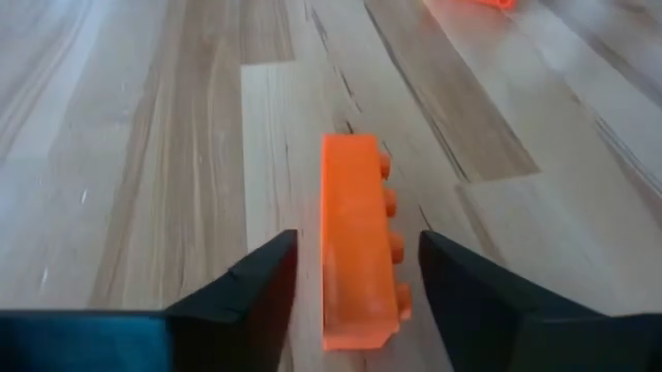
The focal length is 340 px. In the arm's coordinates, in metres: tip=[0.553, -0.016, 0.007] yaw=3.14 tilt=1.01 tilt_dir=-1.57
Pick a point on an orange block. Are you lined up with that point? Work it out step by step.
Orange block: pixel (358, 241)
Going straight down, the gripper lands at: (364, 247)
Offset right in the image ≈ -0.003 m
Offset up in the image ≈ -0.006 m
Image right, in the arm's axes = (cos(yaw), sin(yaw)) = (cos(3.14), sin(3.14)) = (-1.000, 0.002)
Image up, in the arm's axes = (-sin(yaw), cos(yaw)) = (-0.002, -1.000)
Move = offset right × image right + offset up × image up = -0.003 × (-1.000, 0.002) + (-0.006) × (-0.002, -1.000) = (0.003, 0.006) m
New position = tip + move = (0.553, -0.016) + (0.003, 0.006) = (0.556, -0.010) m
Length of the move = √(0.003² + 0.006²) = 0.007 m
Lined up (within 0.02 m)? 0.007 < 0.02, so yes
